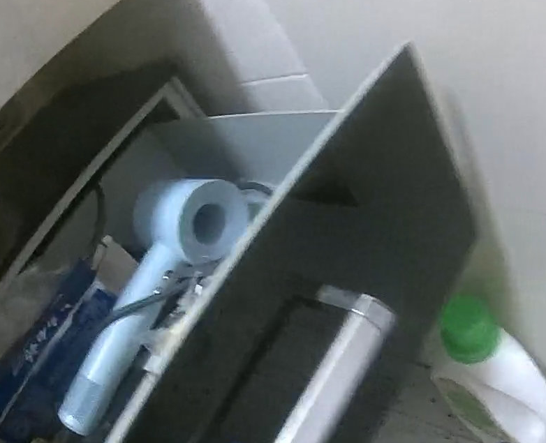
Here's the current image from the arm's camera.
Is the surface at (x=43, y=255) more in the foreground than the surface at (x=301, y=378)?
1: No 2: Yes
1
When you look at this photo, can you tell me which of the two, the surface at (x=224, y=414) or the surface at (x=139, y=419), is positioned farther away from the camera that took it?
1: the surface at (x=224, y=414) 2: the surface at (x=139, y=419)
1
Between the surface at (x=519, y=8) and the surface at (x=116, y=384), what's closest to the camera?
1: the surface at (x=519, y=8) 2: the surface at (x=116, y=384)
1
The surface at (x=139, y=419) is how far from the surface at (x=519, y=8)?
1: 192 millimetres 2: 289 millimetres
2
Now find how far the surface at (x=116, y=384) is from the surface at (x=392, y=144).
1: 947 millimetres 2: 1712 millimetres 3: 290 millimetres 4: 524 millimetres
3
